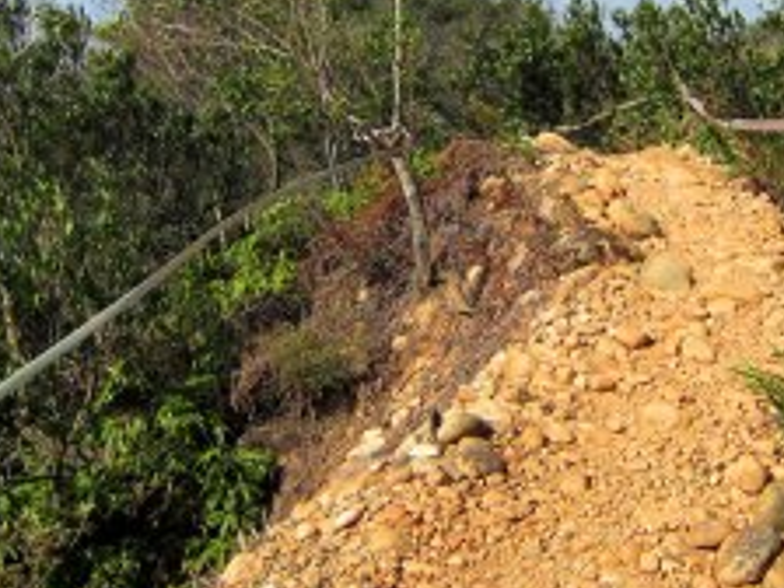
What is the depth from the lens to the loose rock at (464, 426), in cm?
385.5
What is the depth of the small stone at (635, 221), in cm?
503.7
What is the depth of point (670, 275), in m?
4.578
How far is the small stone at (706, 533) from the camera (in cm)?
331.4
